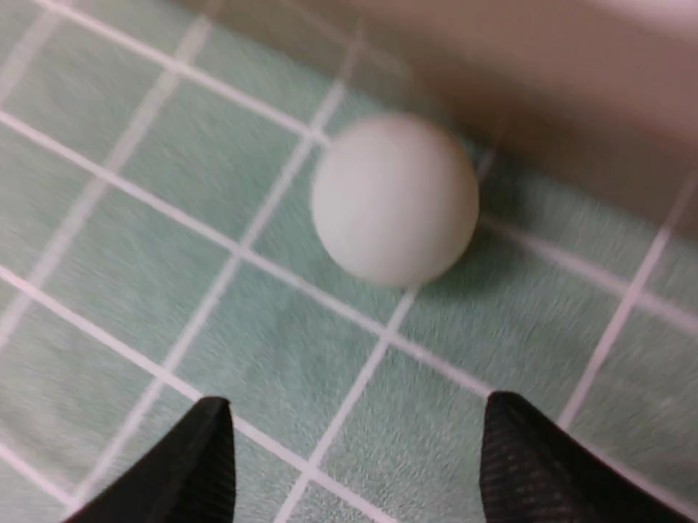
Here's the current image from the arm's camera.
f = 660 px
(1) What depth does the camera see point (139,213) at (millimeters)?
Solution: 173 mm
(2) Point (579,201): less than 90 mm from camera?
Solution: no
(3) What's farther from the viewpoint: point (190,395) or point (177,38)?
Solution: point (177,38)
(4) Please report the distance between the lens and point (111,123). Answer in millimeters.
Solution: 182 mm
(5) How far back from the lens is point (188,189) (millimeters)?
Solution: 174 mm
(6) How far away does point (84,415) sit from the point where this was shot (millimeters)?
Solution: 161 mm
